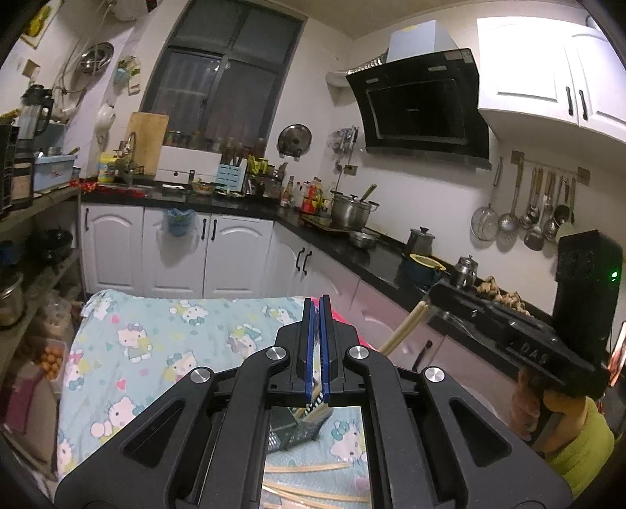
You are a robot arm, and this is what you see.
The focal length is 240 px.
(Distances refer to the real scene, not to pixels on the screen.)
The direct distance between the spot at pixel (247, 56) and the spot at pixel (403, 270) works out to 209.2 cm.
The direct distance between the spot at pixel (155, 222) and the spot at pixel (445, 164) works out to 163.2 cm.
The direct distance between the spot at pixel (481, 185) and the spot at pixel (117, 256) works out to 199.3 cm.
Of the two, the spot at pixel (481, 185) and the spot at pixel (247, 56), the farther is the spot at pixel (247, 56).
